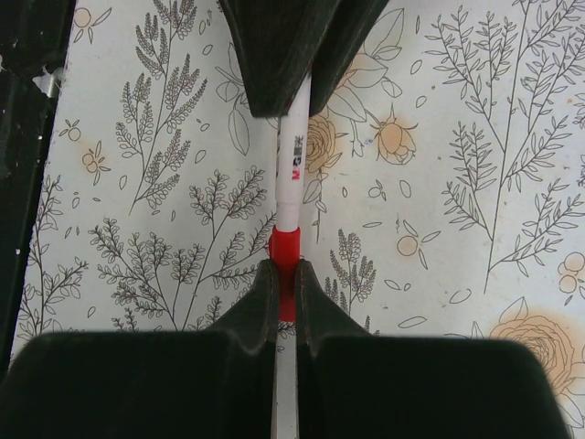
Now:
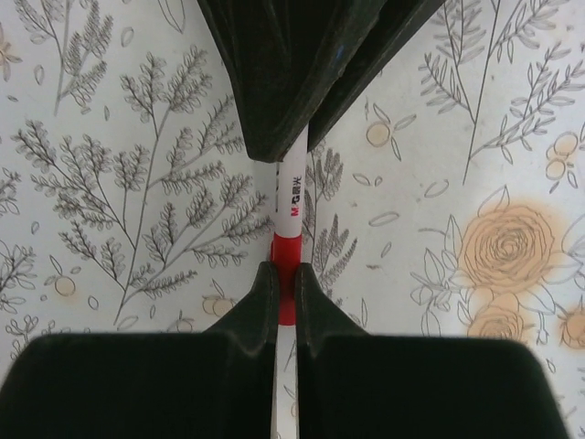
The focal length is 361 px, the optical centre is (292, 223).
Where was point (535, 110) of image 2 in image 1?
[544, 231]
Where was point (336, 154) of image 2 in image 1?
[370, 261]
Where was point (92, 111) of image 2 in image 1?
[161, 213]
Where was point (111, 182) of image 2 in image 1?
[168, 275]
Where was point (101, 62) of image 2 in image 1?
[176, 174]
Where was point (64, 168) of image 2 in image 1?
[128, 260]
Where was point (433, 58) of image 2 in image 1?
[454, 186]
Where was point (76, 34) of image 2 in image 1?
[159, 152]
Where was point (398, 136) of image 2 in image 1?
[425, 248]
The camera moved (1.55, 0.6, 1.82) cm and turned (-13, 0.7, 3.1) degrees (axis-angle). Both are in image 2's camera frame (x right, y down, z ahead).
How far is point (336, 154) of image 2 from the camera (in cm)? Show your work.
Same point in image 1: (370, 261)
Lens distortion: small
Corrected for the turn = (370, 261) rotated by (13, -0.7, -3.1) degrees = (365, 175)
Parallax in x = 365 - 336 = 29 px
Pixels from centre = 365 - 292 = 73 px
Depth = (focal length * move right - pixels from centre * move ahead) / parallax = (361 * 1.55 - 73 * 1.82) / 29 = (559.55 - 132.86) / 29 = 426.69 / 29 = 14.7 cm
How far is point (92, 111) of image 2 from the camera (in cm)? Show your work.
Same point in image 1: (161, 213)
Lens distortion: small
Corrected for the turn = (161, 213) rotated by (13, -0.7, -3.1) degrees = (149, 136)
Parallax in x = 149 - 92 = 57 px
Pixels from centre = 149 - 292 = -143 px
Depth = (focal length * move right - pixels from centre * move ahead) / parallax = (361 * 1.55 - (-143) * 1.82) / 57 = (559.55 - (-260.26)) / 57 = 819.81 / 57 = 14.4 cm
